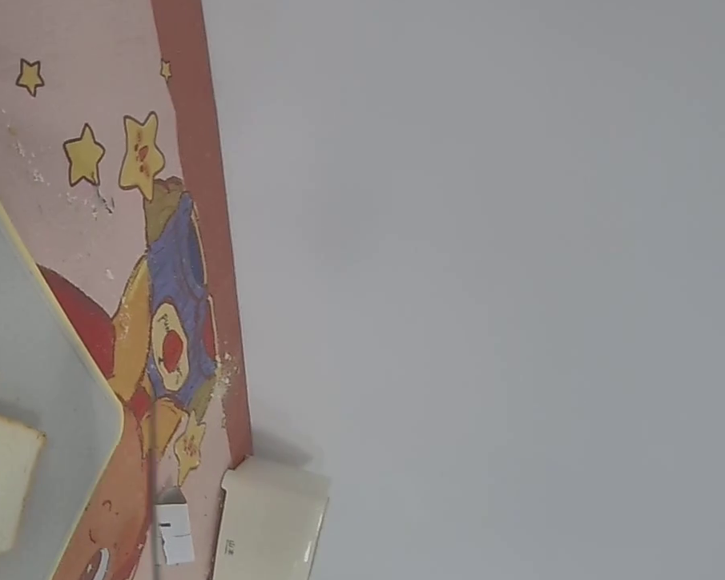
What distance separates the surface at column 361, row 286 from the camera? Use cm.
50.1 centimeters

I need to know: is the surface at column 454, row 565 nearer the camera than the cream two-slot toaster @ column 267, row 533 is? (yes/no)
No

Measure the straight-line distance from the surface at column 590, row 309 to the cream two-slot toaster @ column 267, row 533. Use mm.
510 millimeters

